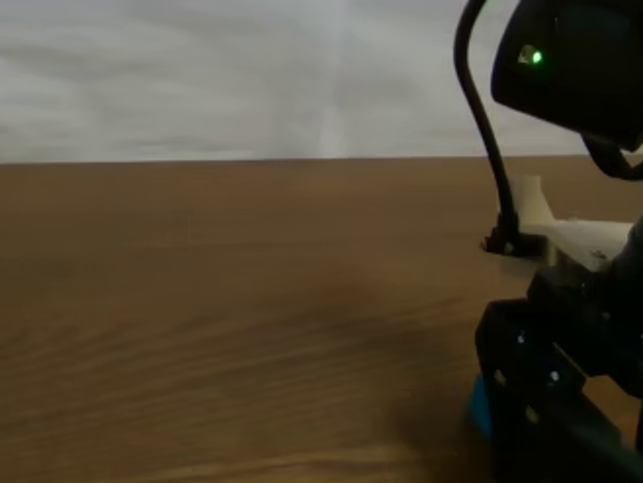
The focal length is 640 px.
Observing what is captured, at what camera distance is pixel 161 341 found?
0.388 m

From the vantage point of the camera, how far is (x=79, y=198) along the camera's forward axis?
0.535 meters

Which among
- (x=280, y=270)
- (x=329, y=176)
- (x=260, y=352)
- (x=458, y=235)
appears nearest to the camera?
(x=260, y=352)

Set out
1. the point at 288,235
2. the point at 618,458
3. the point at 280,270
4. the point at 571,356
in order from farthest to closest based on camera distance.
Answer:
1. the point at 288,235
2. the point at 280,270
3. the point at 571,356
4. the point at 618,458

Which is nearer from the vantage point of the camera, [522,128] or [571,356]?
[571,356]

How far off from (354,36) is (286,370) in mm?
382

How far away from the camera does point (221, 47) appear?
1.963 ft

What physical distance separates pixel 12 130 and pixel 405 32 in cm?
40.0

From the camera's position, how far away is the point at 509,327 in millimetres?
280

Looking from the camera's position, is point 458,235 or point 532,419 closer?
point 532,419

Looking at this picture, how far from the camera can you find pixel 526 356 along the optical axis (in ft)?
0.877

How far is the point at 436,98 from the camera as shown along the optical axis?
2.307 feet

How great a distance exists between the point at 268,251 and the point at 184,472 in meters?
0.224

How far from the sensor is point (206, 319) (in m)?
0.416

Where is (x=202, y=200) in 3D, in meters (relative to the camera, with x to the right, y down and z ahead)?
(-0.108, -0.037, 0.564)

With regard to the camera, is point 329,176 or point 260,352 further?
point 329,176

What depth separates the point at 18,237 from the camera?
46.6 centimetres

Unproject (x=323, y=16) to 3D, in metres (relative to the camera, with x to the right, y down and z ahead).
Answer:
(0.001, -0.218, 0.615)

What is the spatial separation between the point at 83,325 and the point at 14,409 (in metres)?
0.078

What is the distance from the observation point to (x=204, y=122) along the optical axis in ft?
2.071

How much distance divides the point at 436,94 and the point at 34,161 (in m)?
0.426

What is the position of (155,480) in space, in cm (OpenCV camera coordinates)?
(-8.0, 11.5, 30.0)

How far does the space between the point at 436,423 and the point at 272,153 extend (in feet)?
1.253
